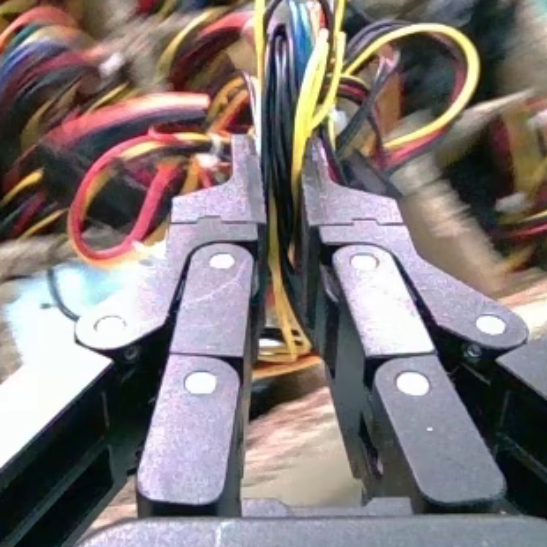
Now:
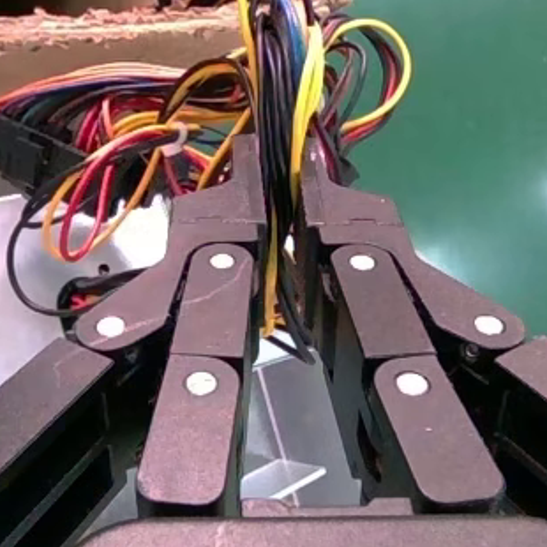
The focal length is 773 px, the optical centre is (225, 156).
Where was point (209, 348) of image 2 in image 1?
on the gripper
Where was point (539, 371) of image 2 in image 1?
on the gripper
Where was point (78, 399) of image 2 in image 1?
on the gripper
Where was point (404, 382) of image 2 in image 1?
on the gripper
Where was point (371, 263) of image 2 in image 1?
on the gripper
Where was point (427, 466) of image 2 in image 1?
on the gripper
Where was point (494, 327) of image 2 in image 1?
on the gripper
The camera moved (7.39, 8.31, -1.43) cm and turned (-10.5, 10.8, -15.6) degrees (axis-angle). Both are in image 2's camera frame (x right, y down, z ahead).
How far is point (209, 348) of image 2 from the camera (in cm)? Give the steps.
Match in image 1: it moves with the camera, so can't triangulate
Depth by eye ≈ 9.6 cm
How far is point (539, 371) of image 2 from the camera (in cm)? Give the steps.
Match in image 1: it moves with the camera, so can't triangulate
Depth by eye ≈ 9.1 cm
